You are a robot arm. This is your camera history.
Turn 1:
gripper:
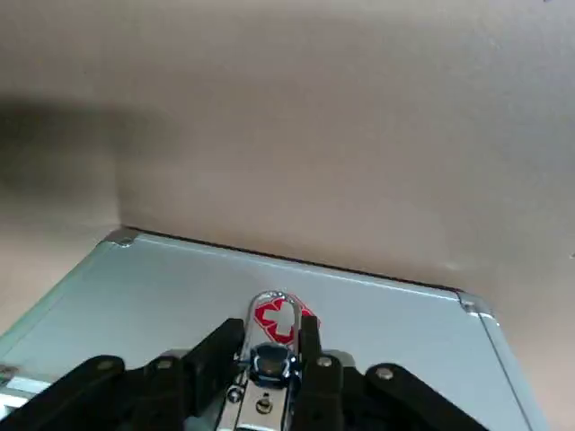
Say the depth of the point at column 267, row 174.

20.1 cm

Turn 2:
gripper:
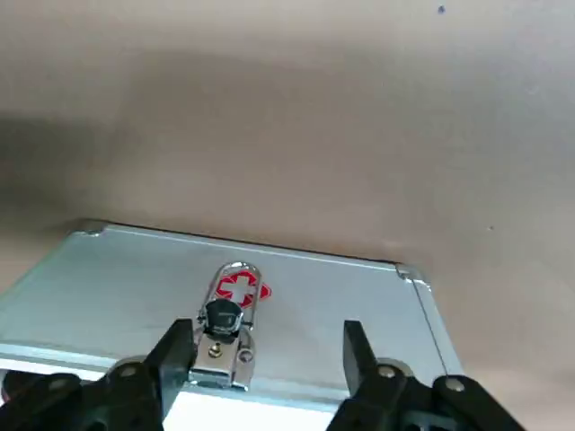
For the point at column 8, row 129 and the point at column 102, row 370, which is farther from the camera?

the point at column 8, row 129

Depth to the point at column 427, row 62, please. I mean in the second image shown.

18.6 cm

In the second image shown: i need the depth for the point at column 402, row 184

22.2 cm

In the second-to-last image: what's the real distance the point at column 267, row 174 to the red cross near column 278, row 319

8.1 cm

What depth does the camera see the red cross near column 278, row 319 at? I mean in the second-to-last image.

17.2 cm

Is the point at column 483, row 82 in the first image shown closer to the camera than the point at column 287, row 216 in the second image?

yes

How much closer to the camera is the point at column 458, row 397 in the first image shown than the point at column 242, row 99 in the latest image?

5.1 cm

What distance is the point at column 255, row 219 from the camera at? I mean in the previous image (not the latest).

21.7 cm

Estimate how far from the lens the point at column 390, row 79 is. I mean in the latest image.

19.2 cm

